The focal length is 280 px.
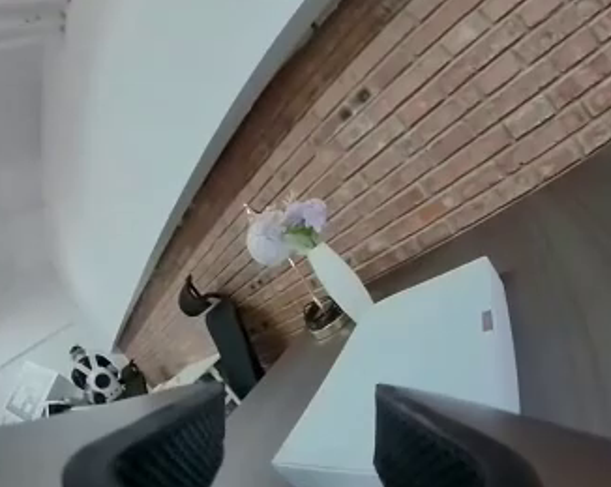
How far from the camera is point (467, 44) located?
534 millimetres

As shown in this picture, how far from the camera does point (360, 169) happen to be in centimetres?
80.1

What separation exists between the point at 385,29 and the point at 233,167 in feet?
2.288

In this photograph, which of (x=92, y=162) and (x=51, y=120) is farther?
(x=51, y=120)

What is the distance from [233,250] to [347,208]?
605 millimetres

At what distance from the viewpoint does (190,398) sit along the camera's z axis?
0.245ft

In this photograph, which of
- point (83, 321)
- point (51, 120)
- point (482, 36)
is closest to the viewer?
point (482, 36)

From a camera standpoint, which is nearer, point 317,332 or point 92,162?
point 317,332

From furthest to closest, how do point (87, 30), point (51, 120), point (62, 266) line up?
point (62, 266), point (51, 120), point (87, 30)

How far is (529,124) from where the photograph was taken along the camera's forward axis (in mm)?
537

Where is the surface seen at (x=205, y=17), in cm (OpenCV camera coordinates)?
(-28.9, -67.2, 68.4)

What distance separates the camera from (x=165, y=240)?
139.3cm

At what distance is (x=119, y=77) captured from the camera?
0.993 metres

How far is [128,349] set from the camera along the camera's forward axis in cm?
317.8

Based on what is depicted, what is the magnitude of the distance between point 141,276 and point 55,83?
1.468 metres

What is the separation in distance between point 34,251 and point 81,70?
333.2cm

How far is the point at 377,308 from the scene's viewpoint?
0.507 meters

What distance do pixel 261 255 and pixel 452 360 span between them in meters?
0.519

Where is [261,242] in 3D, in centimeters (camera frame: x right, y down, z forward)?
(-10.7, -0.2, 68.2)

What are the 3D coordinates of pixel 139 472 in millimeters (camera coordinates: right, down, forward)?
(-39, 55, 50)

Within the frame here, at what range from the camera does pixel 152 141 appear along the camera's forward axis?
1027mm

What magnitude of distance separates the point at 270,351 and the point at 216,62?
4.264 feet

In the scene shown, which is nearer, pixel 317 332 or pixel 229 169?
pixel 317 332
